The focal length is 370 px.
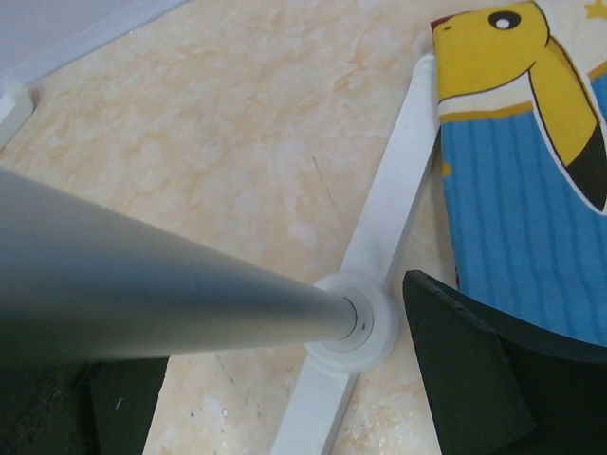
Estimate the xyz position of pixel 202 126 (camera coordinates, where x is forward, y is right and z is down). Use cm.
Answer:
(33.2, -9.0, -9.3)

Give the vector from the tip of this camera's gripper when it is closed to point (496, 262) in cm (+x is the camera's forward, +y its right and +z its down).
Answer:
(3.9, 10.2, -0.4)

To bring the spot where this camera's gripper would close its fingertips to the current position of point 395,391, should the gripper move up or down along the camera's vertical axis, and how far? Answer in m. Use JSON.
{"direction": "down", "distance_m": 0.074}

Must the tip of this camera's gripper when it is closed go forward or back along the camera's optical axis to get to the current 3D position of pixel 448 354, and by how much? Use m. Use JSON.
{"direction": "back", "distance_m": 0.041}

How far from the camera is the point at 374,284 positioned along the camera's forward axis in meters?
0.222

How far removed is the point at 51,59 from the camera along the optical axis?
44.2 centimetres

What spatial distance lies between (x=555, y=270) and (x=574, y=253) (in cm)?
1.3

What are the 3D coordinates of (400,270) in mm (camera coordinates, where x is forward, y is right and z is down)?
(237, 62, 25)

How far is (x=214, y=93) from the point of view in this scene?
1.111 ft

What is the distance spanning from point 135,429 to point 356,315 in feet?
0.442

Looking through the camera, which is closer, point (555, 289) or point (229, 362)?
point (555, 289)

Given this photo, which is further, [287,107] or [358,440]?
[287,107]

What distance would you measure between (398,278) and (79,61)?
1.440ft

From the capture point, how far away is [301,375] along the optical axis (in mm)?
236

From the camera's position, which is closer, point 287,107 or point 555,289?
point 555,289

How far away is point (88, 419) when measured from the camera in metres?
0.083

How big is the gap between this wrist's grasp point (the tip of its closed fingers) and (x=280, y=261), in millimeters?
118

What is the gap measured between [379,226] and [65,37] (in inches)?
17.69

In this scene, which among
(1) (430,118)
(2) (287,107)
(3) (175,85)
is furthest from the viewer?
(3) (175,85)

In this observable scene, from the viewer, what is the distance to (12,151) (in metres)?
0.418

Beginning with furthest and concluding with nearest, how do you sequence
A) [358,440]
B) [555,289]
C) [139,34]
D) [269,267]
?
[139,34] > [269,267] > [358,440] > [555,289]

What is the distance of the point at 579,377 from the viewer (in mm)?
59

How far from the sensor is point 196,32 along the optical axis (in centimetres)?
37.3

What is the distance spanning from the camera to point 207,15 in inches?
14.79

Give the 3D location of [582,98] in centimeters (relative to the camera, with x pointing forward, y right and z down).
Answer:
(20.3, 15.4, -7.3)

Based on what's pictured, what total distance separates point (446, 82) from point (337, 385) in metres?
0.197

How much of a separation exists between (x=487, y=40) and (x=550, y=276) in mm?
149
